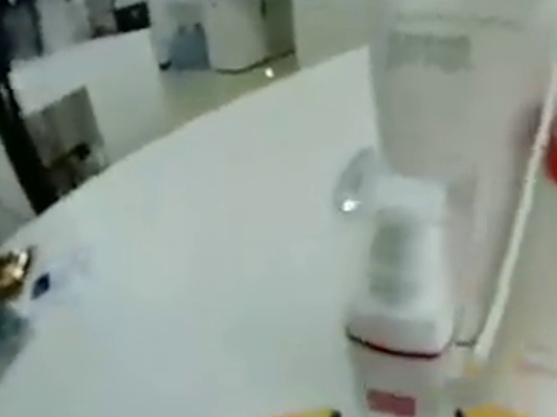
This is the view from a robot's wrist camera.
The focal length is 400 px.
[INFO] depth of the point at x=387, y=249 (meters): 0.08
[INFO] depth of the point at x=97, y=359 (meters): 0.21
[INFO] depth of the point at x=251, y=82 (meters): 3.24
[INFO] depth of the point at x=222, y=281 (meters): 0.25
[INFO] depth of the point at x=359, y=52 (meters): 0.67
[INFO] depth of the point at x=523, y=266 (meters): 0.09
